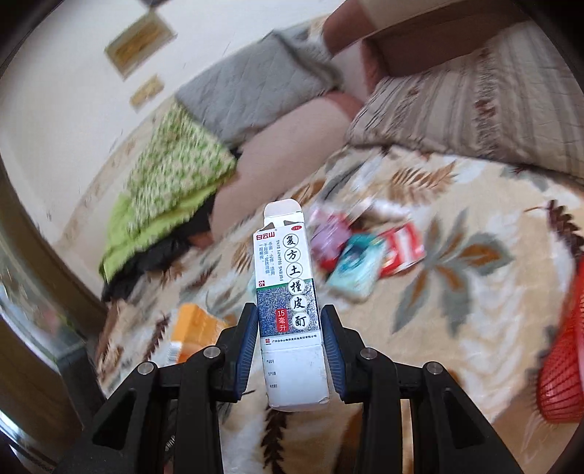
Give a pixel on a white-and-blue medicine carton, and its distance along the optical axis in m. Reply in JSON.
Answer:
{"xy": [288, 292], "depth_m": 0.120}

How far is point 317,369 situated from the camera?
0.314ft

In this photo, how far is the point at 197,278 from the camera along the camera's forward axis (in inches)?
21.69

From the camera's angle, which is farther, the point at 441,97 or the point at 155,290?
the point at 155,290

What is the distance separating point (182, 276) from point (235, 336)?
638 mm

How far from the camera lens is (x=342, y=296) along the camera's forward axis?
26.5 cm

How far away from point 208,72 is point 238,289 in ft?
2.703

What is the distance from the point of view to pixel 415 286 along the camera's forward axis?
214 mm

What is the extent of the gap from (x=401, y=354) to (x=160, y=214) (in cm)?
75.9

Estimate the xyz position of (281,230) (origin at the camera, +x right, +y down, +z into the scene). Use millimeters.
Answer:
(-7, -4, 140)

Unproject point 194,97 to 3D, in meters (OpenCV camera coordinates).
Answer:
(-0.360, -0.536, 0.674)

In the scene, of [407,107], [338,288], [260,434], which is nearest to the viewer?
[260,434]

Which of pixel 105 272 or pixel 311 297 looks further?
pixel 105 272

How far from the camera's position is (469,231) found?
0.689 feet

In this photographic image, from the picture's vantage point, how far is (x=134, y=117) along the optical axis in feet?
2.429

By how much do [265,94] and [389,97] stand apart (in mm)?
441

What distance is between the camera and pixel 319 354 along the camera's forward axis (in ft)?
0.326

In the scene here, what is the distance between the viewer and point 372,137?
0.549 m

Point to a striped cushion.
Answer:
[475,109]
